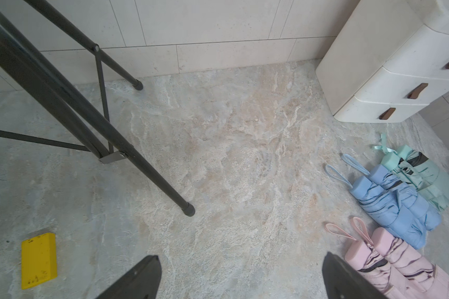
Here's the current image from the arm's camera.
Up or down, and how much, to bring the fingers in line with the yellow block at (39,263) in the wrist camera picture? Answer: 13.6 cm down.
Tool tip moves 4.7 cm along its heading. Still short of the yellow block at (39,263) afterwards? Answer: Yes.
Compared with the jaws, is the yellow block at (39,263) on the left or the right? Answer: Left.
